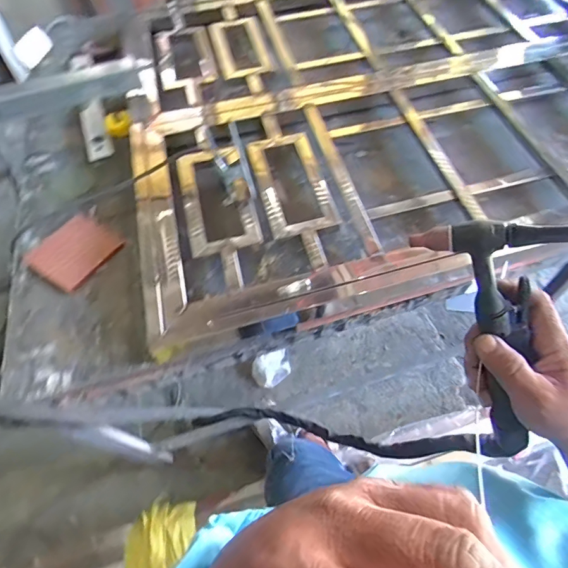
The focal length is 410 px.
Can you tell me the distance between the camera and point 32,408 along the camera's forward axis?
68.0 cm

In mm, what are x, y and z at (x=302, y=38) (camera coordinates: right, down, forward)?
(57, -722, 1193)

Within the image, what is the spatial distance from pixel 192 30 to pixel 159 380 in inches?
34.97

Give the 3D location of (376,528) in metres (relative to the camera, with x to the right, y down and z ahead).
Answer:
(0.030, 0.078, 0.129)

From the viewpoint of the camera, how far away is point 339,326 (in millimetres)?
747

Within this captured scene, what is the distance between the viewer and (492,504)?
0.329 m

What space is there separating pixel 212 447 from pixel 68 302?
67.2 centimetres

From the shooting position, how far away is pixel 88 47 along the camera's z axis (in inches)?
44.24

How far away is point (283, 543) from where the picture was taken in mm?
134

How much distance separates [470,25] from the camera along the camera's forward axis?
1.131m

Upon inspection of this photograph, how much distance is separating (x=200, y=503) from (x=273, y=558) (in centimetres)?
110.9

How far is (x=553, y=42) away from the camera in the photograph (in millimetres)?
974

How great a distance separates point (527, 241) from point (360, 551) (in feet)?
0.751

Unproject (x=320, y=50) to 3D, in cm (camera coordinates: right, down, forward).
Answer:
(10.5, -66.3, 114.5)

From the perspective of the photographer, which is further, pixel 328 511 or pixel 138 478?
pixel 138 478

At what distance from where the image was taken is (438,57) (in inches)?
40.08

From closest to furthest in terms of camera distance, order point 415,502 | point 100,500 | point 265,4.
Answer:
point 415,502
point 265,4
point 100,500

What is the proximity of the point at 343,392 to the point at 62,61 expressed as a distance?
3.952 ft

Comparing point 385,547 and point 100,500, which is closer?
point 385,547

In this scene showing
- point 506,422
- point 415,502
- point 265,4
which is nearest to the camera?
point 415,502

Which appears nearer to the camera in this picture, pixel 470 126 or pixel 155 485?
pixel 470 126

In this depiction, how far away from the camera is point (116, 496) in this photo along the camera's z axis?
4.134ft

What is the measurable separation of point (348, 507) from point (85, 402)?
2.227 ft
